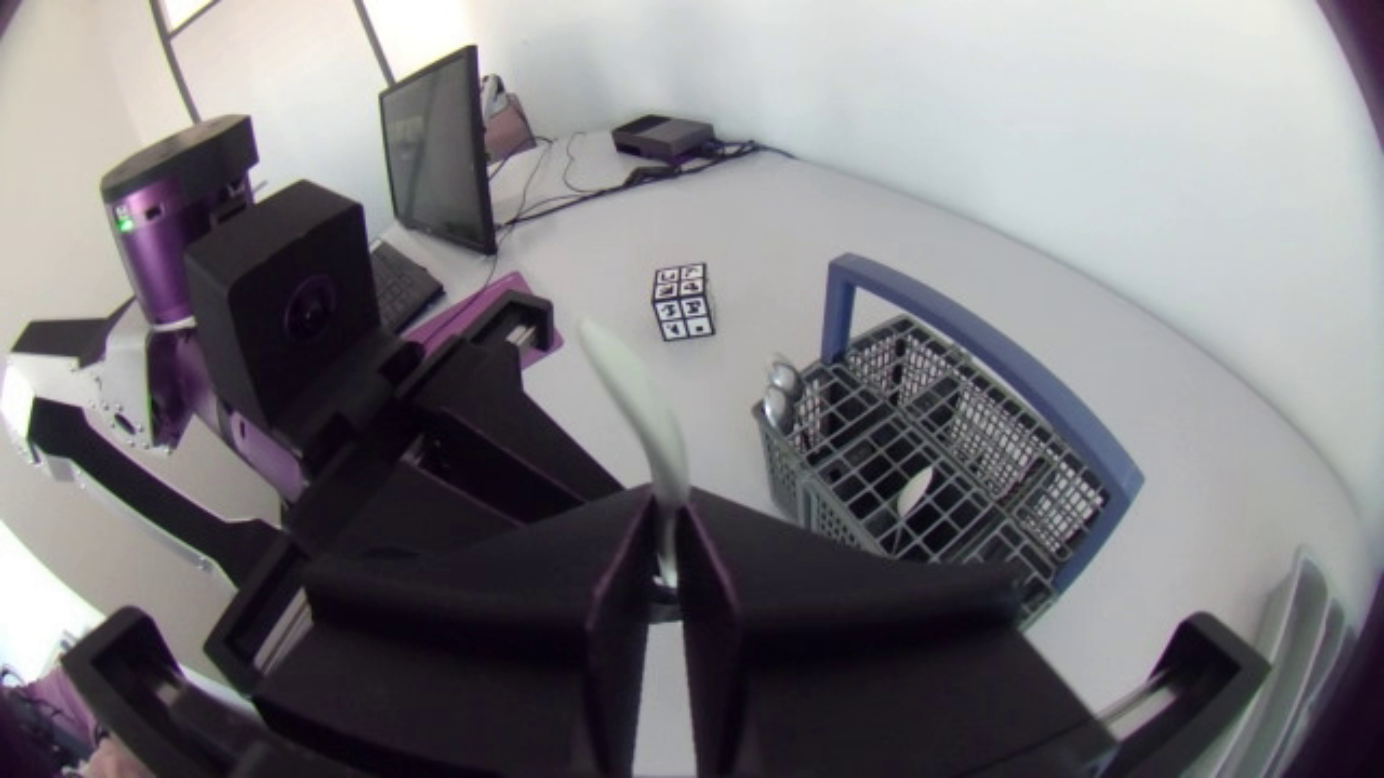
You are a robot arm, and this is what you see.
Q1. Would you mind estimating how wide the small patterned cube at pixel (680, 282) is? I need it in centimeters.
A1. ~5.9 centimeters.

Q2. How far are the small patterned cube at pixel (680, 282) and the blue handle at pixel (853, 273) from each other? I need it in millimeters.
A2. ~305 millimeters.

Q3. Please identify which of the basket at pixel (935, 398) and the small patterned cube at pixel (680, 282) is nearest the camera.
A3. The basket.

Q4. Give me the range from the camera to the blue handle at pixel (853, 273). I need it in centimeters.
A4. ~25.6 centimeters.

